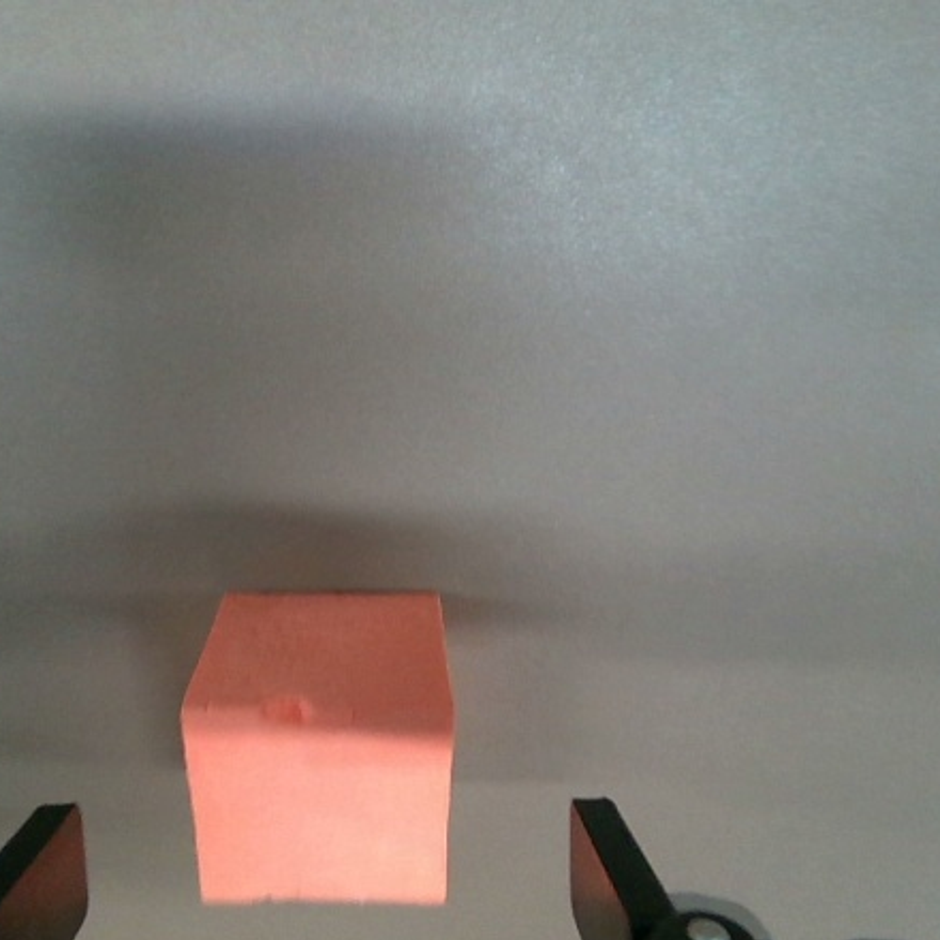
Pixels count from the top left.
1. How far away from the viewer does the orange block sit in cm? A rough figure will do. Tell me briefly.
Seen from the camera, the orange block lies at a depth of 20 cm.
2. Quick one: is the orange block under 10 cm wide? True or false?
true
